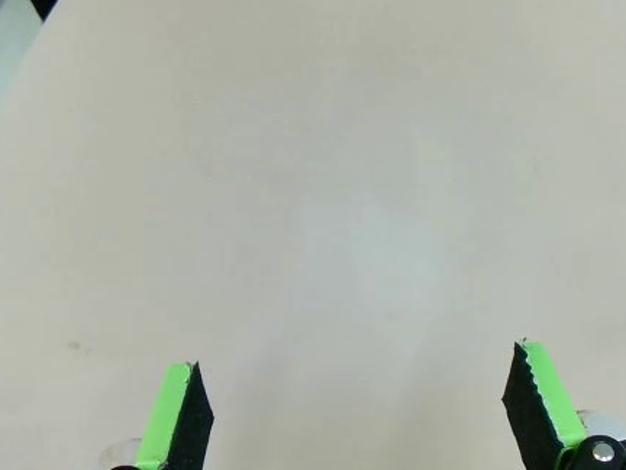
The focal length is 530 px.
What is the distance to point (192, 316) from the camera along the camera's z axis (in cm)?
36.2

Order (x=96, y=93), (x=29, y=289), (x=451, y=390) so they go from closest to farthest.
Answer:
(x=451, y=390) < (x=29, y=289) < (x=96, y=93)

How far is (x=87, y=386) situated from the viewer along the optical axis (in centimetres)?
35.3

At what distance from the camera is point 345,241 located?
1.203ft

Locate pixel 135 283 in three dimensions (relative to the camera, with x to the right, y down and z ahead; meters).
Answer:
(-0.130, 0.035, 0.370)

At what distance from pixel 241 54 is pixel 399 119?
0.14 m

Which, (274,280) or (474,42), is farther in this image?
(474,42)

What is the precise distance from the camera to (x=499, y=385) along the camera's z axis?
337mm

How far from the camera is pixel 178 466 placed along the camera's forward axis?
10.4 centimetres

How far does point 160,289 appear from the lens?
0.37 m

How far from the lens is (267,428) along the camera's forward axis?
341 mm

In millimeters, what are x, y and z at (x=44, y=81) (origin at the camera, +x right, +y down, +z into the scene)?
(-242, -137, 416)

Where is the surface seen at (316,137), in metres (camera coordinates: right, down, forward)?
(0.003, -0.073, 0.386)

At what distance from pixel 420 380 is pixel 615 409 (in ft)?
0.50

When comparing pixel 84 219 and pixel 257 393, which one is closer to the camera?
pixel 257 393

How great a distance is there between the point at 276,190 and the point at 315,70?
4.06 inches

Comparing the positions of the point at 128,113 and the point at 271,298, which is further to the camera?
the point at 128,113

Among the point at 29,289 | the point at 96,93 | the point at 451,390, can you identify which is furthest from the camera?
the point at 96,93

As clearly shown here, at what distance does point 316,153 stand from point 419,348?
15.8 centimetres

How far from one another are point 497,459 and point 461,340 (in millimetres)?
89

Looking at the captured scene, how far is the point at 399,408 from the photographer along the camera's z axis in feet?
1.11

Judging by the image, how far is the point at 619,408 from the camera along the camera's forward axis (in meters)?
0.33

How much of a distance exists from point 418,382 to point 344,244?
0.355 ft
